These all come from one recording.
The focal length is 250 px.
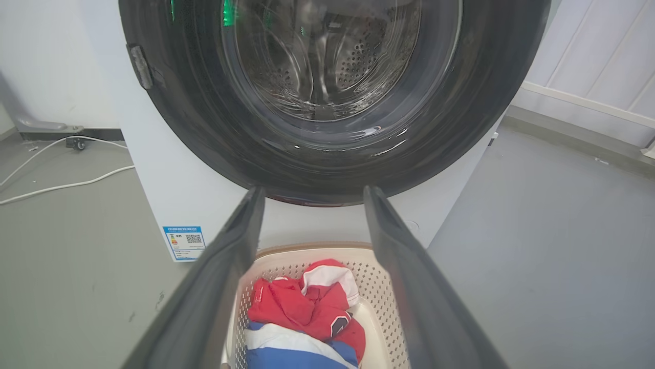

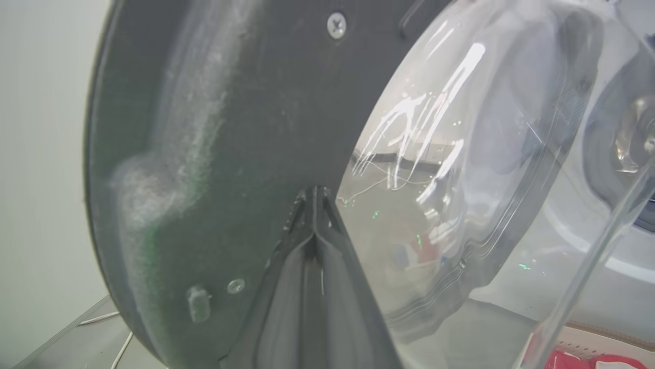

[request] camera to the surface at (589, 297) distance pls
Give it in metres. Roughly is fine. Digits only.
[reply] 0.42
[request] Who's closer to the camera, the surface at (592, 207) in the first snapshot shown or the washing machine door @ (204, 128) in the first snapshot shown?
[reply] washing machine door @ (204, 128) in the first snapshot shown
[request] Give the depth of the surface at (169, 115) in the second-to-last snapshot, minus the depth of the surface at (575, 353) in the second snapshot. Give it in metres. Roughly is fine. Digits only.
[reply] -0.09
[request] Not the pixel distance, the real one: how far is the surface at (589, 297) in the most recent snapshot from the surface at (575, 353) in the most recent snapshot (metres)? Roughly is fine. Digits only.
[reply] 0.10
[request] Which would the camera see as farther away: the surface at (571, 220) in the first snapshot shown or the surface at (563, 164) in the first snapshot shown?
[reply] surface at (563, 164) in the first snapshot shown
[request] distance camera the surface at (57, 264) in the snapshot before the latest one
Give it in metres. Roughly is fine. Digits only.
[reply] 0.54
